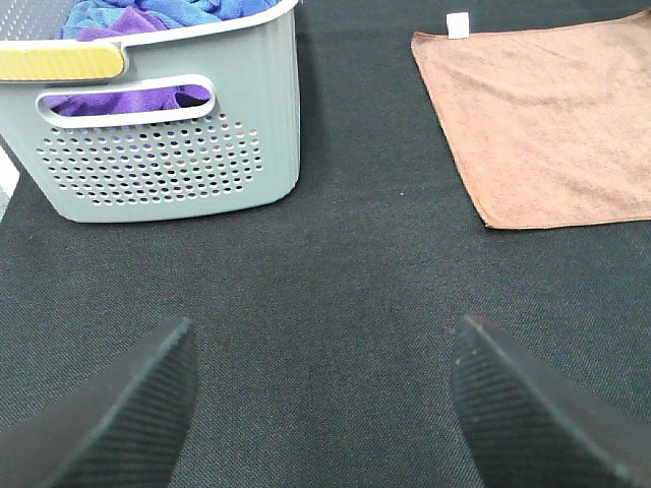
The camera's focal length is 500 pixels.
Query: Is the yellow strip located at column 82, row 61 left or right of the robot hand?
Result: left
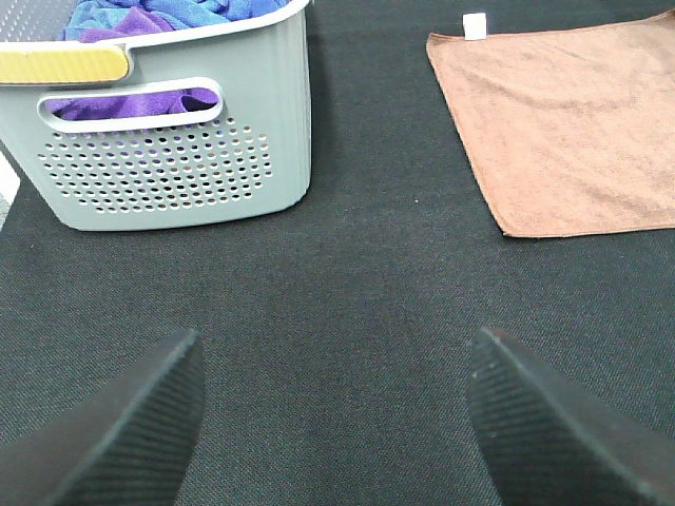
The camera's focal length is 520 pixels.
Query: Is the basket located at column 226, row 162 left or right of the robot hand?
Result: left
